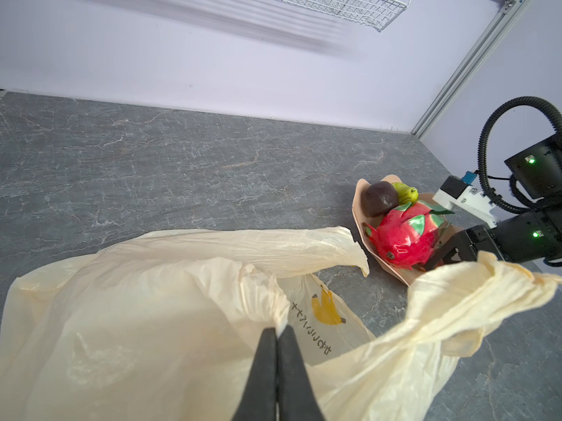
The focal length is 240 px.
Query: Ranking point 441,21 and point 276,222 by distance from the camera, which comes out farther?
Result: point 441,21
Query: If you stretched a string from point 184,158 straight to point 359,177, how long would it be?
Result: 41 centimeters
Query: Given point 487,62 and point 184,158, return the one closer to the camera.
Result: point 184,158
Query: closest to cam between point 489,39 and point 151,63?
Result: point 151,63
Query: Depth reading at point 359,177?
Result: 60 centimeters
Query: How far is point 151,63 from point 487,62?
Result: 91 centimeters
